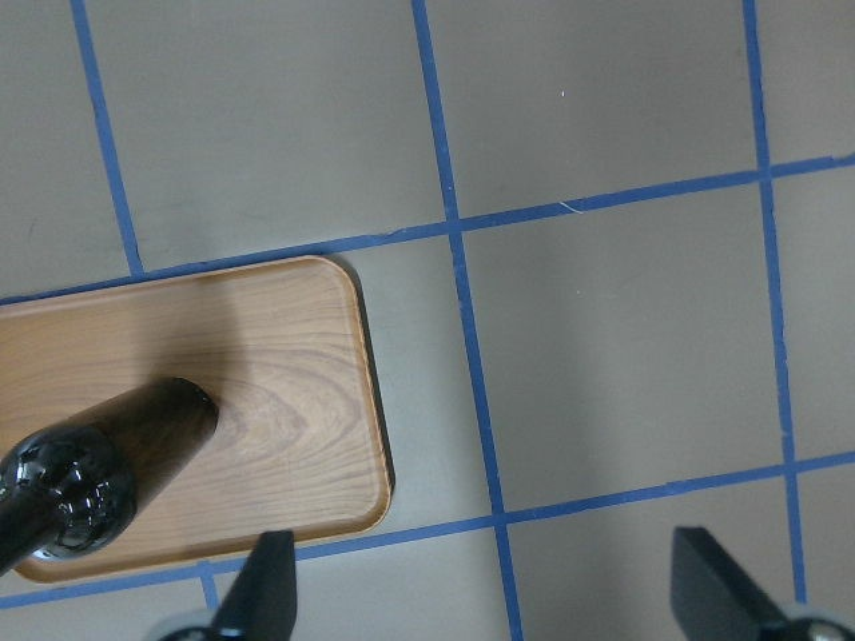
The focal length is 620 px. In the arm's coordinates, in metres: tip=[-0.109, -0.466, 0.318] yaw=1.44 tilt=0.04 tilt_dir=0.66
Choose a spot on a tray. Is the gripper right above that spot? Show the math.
Tray: at (269, 337)
Spot straight below the gripper: (436, 341)
Gap right in the image: about -0.129 m
Gap up in the image: about 0.006 m
Image right, in the arm's axes = (cos(yaw), sin(yaw)) = (cos(1.44), sin(1.44)) = (0.130, 0.991)
Image up, in the arm's axes = (-sin(yaw), cos(yaw)) = (-0.991, 0.130)
Move = gap right * image right + gap up * image up = -0.129 * (0.130, 0.991) + 0.006 * (-0.991, 0.130) = (-0.023, -0.127) m
Goal = tip + move = (-0.109, -0.466) + (-0.023, -0.127) = (-0.132, -0.593) m
Distance to move = sqrt((-0.023)^2 + (-0.127)^2) = 0.129 m
Lined up (within 0.02 m)? 0.129 >= 0.02, so no
